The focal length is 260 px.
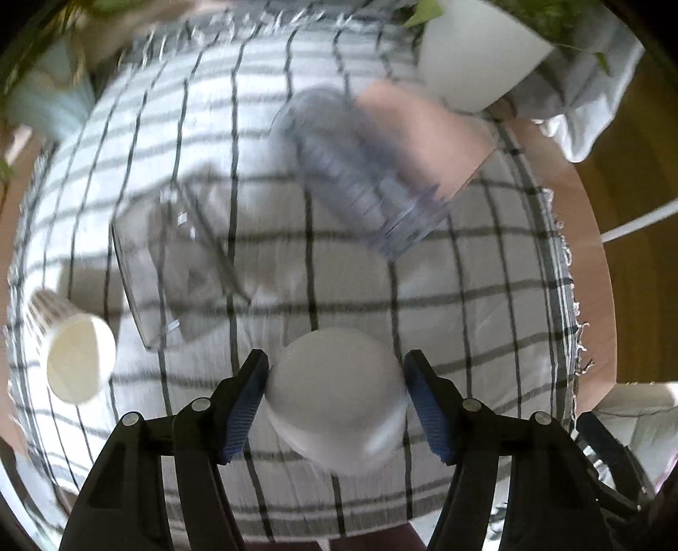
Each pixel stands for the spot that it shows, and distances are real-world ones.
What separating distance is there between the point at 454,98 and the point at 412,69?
0.239 feet

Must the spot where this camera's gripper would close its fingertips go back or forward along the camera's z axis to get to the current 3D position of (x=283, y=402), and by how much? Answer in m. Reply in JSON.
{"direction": "back", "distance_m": 0.040}

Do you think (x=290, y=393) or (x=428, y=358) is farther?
(x=428, y=358)

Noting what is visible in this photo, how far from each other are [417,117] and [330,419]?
18.7cm

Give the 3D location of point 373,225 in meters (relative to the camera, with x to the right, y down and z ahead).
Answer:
(0.022, -0.035, 0.146)

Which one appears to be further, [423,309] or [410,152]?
[423,309]

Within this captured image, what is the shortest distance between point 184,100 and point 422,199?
269 mm

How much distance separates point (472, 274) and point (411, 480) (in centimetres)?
17.6

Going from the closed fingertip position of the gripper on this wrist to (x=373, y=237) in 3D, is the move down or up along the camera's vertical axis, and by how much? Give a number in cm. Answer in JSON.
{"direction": "up", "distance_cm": 6.5}

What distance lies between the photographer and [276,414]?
92 millimetres

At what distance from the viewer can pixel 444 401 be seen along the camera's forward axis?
0.07 m

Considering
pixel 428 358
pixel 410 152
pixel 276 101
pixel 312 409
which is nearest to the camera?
pixel 312 409

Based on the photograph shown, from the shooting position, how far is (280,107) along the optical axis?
202mm

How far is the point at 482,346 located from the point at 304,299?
147 millimetres

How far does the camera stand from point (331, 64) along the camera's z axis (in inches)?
8.82

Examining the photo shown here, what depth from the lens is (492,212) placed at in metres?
0.21

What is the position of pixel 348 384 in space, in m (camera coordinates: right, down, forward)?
(0.005, 0.035, 0.090)

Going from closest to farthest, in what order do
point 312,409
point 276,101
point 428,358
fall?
point 312,409
point 428,358
point 276,101

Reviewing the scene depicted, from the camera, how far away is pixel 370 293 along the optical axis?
0.18 meters

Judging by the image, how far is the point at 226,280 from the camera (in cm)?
16.9

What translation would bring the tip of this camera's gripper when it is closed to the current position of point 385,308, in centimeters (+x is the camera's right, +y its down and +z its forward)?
(3.5, -2.0, 5.0)

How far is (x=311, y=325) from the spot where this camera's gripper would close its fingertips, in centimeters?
4.6

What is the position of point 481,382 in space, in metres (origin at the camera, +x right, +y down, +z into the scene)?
(0.119, 0.078, 0.180)

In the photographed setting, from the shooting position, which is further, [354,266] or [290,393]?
[354,266]

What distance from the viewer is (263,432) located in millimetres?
154

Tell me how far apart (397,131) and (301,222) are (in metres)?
0.10

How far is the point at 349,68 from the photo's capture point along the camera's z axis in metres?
0.23
